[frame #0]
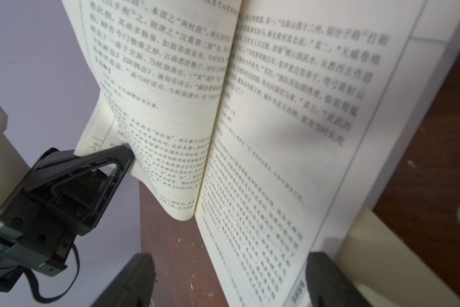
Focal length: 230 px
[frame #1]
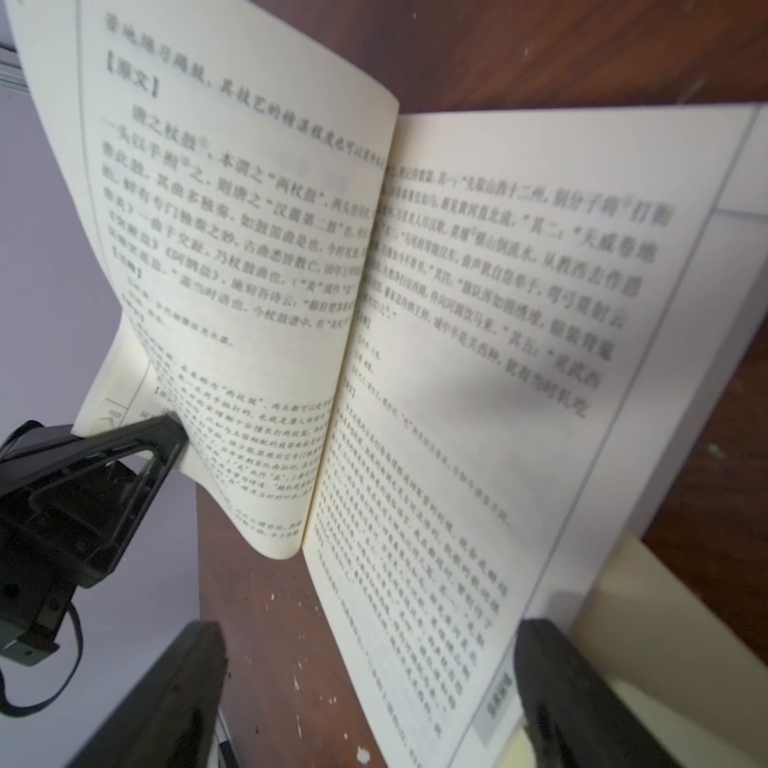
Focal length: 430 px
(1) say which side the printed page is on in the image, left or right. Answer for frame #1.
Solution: left
